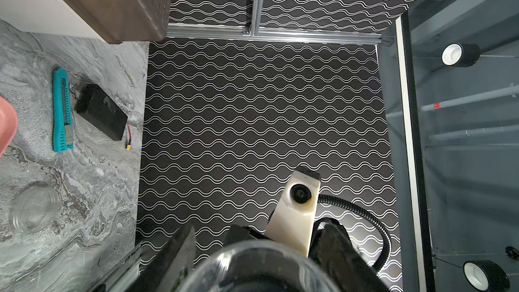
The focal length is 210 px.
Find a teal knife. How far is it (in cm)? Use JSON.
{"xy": [62, 111], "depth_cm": 37.7}
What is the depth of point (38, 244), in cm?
34.7
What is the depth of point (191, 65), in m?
0.810
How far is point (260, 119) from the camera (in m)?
0.801
